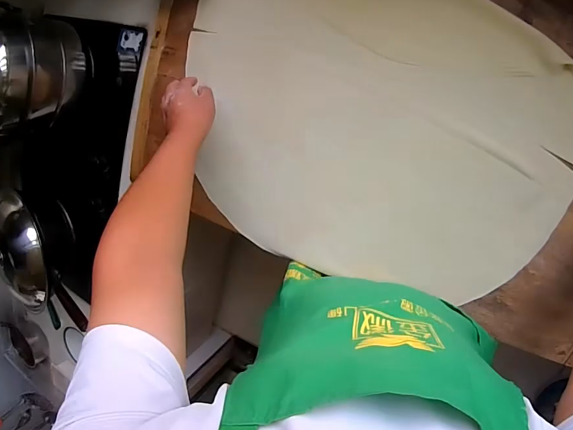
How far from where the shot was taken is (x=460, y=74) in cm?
49.8

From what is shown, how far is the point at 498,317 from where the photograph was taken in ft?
1.934

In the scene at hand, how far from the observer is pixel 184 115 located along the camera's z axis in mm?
563

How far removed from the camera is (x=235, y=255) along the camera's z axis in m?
1.766

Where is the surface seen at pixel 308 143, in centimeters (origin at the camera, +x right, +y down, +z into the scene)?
(3.4, -11.0, 61.7)

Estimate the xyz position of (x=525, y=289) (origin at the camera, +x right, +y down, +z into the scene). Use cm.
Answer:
(38.8, 12.6, 56.4)

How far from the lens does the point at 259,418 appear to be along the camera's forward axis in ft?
0.793

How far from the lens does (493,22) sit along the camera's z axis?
0.457 metres

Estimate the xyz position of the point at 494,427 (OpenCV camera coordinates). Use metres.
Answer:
(0.148, 0.155, 0.232)

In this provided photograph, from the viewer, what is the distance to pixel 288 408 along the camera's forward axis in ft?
0.799

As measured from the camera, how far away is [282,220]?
68.7 cm

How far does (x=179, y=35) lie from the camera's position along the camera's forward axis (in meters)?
0.682
